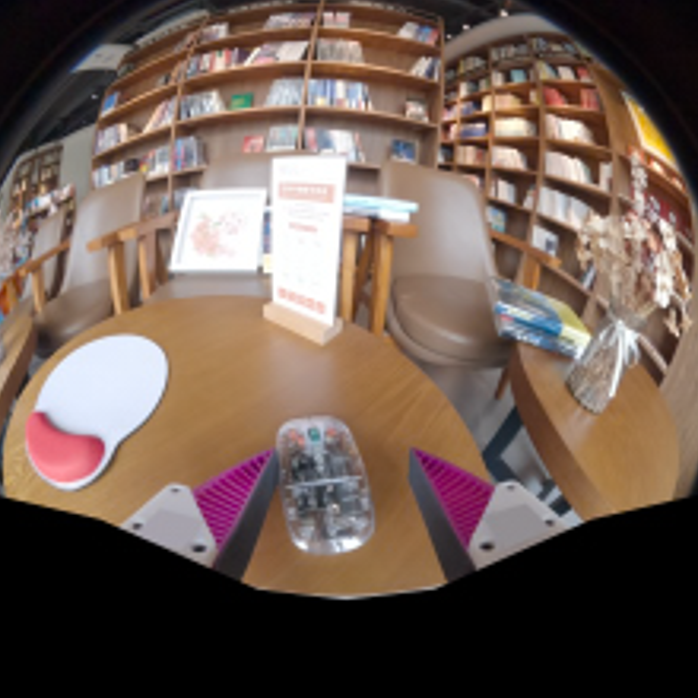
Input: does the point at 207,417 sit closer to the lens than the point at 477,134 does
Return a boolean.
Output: true
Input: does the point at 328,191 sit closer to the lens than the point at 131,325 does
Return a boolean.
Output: true
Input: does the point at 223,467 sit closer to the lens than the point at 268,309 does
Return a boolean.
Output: true
